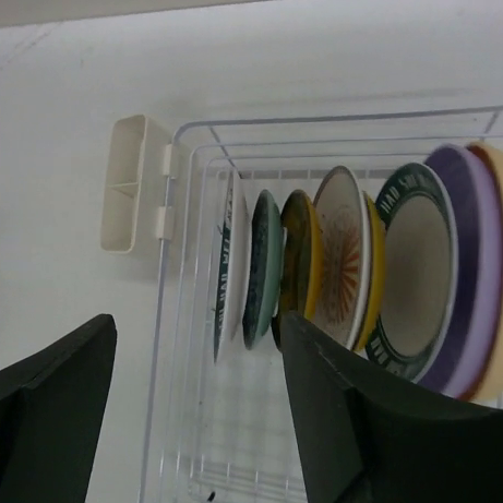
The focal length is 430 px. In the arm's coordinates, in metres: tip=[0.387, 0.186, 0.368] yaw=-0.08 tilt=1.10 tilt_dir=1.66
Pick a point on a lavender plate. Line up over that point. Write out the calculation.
Lavender plate: at (456, 368)
Going straight down, the gripper lands at: (312, 341)
Offset right in the picture ≈ 0.106 m
Offset up in the picture ≈ -0.023 m
Picture right, in the arm's axes = (cos(yaw), sin(yaw)) = (cos(-0.08), sin(-0.08)) = (0.997, -0.080)
Picture up, in the arm's axes = (-sin(yaw), cos(yaw)) = (0.080, 0.997)
Move = offset right × picture right + offset up × picture up = 0.106 × (0.997, -0.080) + (-0.023) × (0.080, 0.997) = (0.104, -0.031) m
Goal = tip + move = (0.387, 0.186) + (0.104, -0.031) = (0.491, 0.155) m
Length of the move = √(0.104² + (-0.031)²) = 0.109 m
Lined up before moving (within 0.02 m)? 0.109 ≥ 0.02, so no
